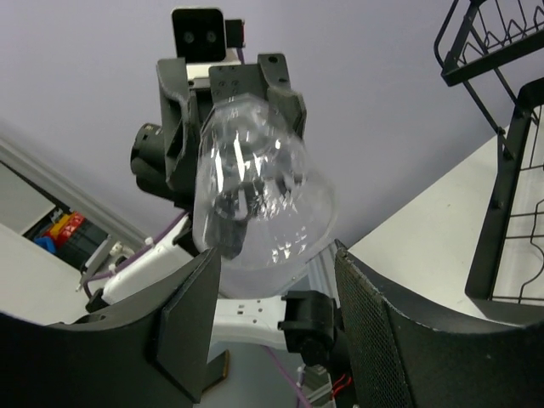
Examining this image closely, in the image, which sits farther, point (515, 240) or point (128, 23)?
point (128, 23)

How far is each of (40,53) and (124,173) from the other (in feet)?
0.786

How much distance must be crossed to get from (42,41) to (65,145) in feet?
0.592

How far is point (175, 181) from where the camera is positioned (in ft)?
0.720

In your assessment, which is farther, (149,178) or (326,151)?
(326,151)

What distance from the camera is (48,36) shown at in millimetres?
547

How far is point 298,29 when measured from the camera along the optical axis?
556 mm

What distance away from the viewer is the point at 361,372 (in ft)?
0.335

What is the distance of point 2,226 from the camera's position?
2.458 metres

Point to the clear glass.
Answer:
(255, 195)

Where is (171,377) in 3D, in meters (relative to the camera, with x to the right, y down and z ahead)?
(-0.027, 0.042, 0.083)

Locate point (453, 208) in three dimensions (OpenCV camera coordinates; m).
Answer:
(0.306, -0.001, 0.583)

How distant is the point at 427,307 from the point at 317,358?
1.383ft

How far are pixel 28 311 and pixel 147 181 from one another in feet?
8.486

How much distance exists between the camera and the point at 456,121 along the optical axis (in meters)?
0.641

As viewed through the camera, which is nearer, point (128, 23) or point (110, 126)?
point (128, 23)

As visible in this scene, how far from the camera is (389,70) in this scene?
1.942 ft

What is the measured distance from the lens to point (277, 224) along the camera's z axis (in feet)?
0.454
